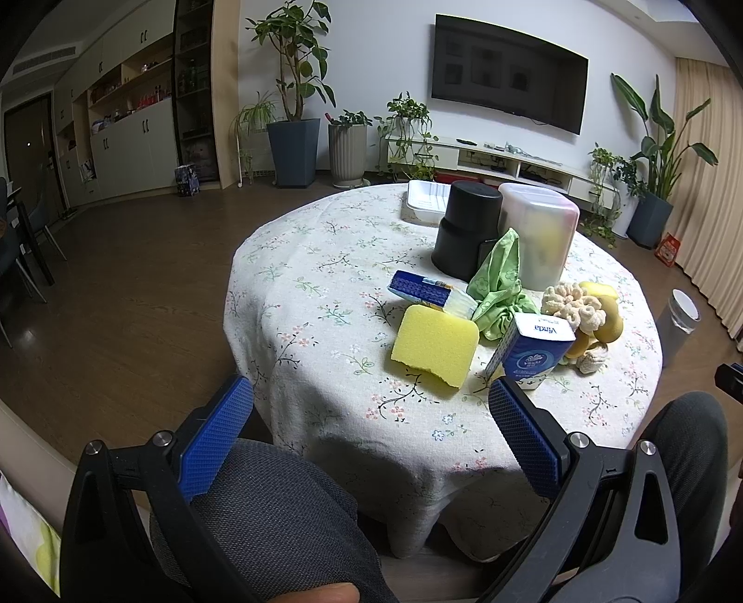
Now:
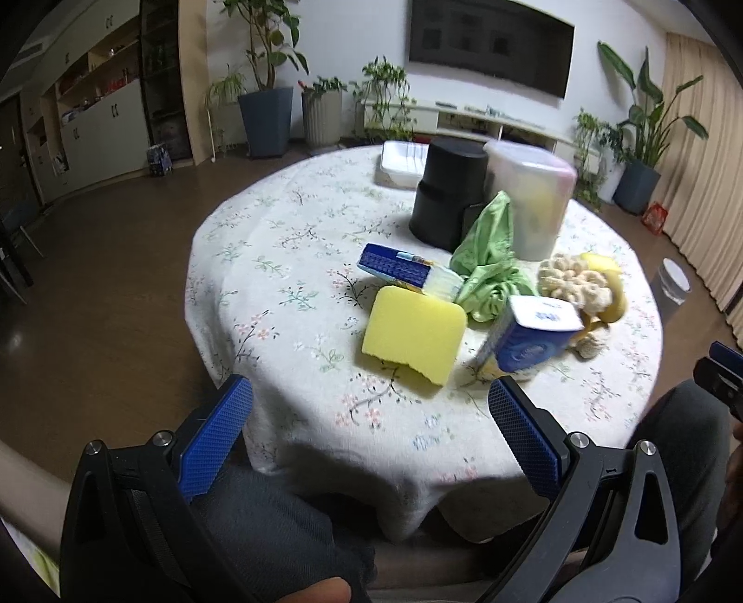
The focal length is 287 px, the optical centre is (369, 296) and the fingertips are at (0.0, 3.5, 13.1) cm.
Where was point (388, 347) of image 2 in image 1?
[413, 355]
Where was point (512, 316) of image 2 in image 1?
[516, 329]
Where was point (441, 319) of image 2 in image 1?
[458, 334]
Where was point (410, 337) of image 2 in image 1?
[431, 347]
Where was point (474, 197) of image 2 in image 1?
[489, 234]
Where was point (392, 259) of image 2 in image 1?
[419, 283]
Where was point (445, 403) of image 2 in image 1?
[460, 404]
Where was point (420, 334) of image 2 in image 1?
[440, 345]
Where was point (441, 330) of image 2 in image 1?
[458, 342]
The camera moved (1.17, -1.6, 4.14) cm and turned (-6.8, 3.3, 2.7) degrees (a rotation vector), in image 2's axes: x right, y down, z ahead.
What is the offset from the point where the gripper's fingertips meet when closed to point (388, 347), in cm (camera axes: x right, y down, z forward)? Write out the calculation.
Match in image 1: (413, 355)
Lens distortion: small
Without the rotation = (413, 355) rotated by (6.8, -3.3, -2.7) degrees = (397, 318)
Disparity in y = 318 - 347 = -29 px
Pixels from centre = 318 - 296 = 22 px
Depth = (focal length · move down - pixels from centre · move ahead) / disparity = (287 · (-1.6) - 22 · 4.14) / (-29) = (-459.2 - 91.08) / (-29) = -550.28 / (-29) = 19.0 cm
Right of the camera = (x - centre x) · depth / focal length = (388 - 369) · 19.0 / 287 = 1.3 cm
Down from the camera = (y - centre y) · depth / focal length = (347 - 296) · 19.0 / 287 = 3.4 cm
From the fingertips = (right, down, depth) - fingertips = (1.3, 3.4, 19.0) - (0.0, 3.5, 13.1) = (1.3, -0.1, 5.9) cm
If I closed now, would that point be between the fingertips? no
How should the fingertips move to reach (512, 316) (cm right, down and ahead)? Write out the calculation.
Match in image 1: (516, 329)
Lens distortion: large, but it has little effect on this depth
Without the rotation = (516, 329) rotated by (6.8, -3.3, -2.7) degrees = (496, 288)
Disparity in y = 288 - 316 = -28 px
Pixels from centre = 288 - 296 = -8 px
Depth = (focal length · move down - pixels from centre · move ahead) / disparity = (287 · (-1.6) - (-8) · 4.14) / (-28) = (-459.2 - (-33.12)) / (-28) = -426.08 / (-28) = 15.2 cm
Right of the camera ≈ 8.3 cm
Down from the camera ≈ 1.1 cm
From the fingertips = (right, down, depth) - fingertips = (8.3, 1.1, 15.2) - (0.0, 3.5, 13.1) = (8.3, -2.4, 2.1) cm
If I closed now, would that point be between the fingertips? no
